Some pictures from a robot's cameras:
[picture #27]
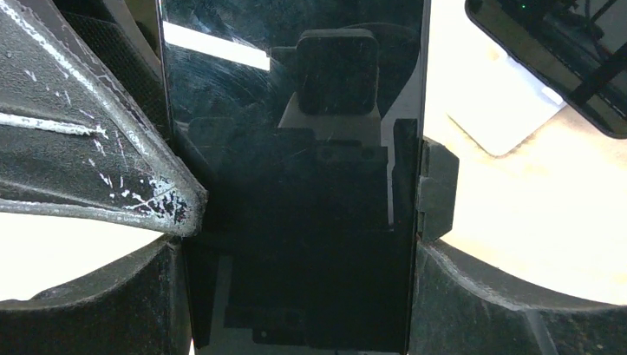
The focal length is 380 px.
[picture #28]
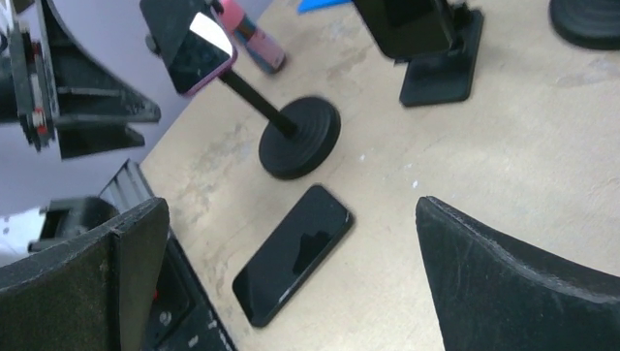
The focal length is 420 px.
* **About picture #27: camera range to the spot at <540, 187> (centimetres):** 30.1
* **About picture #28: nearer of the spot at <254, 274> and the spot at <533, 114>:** spot at <533, 114>
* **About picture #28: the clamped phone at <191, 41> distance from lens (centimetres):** 39.6
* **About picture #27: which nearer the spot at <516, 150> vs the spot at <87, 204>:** spot at <87, 204>
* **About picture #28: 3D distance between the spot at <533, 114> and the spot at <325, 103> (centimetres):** 21.9
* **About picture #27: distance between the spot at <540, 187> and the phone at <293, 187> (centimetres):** 26.7
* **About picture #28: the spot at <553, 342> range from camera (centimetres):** 7.3
